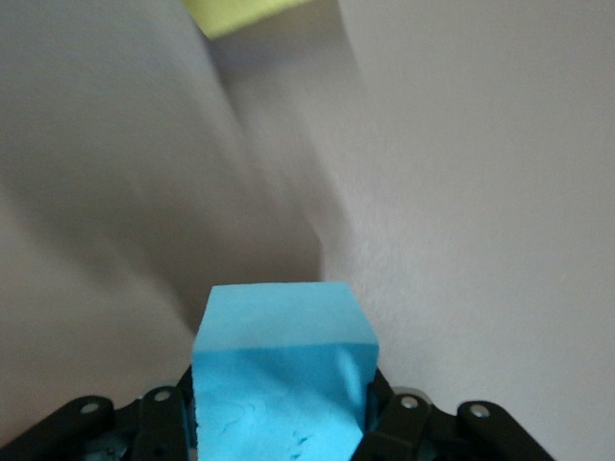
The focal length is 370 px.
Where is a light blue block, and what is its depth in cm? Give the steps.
Location: (284, 354)
Opposite edges: (192, 371), (375, 371)
Size in pixels = 375 - 192 = 183 px
True size ≈ 5.9 cm
Depth = focal length * true size / size in pixels = 370 * 5.9 / 183 = 11.9 cm
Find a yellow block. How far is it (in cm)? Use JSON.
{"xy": [218, 18], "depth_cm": 14.5}
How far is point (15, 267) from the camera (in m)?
0.178
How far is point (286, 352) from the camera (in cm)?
11.6
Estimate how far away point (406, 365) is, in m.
0.218
